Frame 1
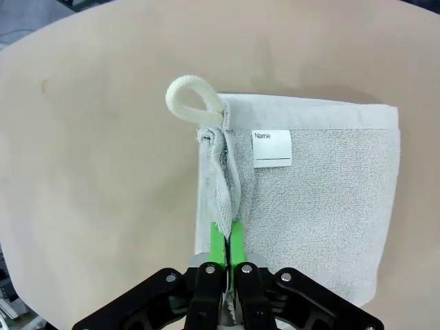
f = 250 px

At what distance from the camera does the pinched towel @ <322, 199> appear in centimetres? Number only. 17.0
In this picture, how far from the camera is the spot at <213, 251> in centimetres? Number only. 11.6
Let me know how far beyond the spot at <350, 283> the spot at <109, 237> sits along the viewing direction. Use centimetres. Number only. 11.1
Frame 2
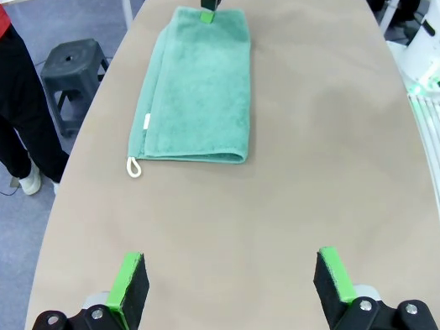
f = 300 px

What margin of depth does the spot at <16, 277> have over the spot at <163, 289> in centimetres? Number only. 80.0
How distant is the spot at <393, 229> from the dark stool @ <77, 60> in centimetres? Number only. 137.3
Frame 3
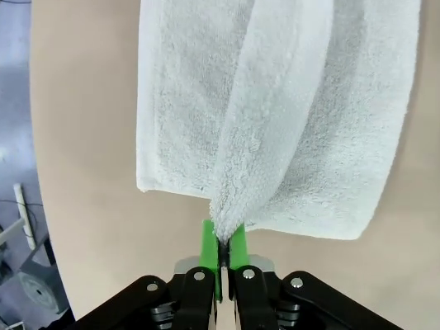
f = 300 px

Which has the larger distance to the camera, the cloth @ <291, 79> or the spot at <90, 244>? spot at <90, 244>
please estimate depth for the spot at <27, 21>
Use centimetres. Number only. 115.4
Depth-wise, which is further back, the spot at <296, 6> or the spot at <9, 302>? spot at <9, 302>
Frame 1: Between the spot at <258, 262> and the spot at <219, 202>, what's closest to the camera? spot at <258, 262>
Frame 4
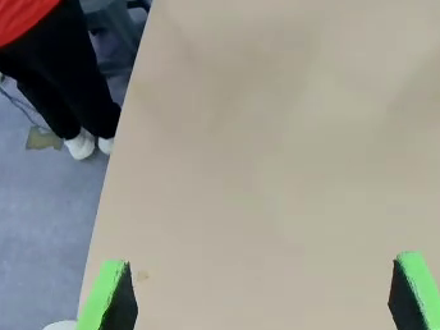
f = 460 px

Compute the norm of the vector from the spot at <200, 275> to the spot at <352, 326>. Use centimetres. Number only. 24.2
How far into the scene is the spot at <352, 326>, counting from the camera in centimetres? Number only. 62.9
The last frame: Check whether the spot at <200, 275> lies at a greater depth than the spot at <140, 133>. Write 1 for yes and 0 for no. 0
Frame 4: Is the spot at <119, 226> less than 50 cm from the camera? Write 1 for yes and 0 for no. 0
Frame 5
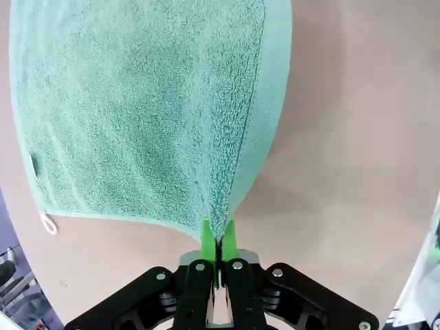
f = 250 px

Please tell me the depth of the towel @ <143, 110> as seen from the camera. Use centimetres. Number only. 20.5
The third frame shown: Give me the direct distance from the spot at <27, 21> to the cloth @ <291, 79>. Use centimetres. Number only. 156.5
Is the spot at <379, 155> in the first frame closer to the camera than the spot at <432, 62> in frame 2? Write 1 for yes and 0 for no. 1
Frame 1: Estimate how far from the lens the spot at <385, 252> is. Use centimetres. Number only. 19.7
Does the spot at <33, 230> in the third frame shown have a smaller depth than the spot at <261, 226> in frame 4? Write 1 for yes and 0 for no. 0
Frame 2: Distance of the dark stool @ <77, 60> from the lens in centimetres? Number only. 124.0
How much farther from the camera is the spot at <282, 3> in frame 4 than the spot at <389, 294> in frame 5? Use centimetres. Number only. 65.1
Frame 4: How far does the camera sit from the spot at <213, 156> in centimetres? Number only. 77.1
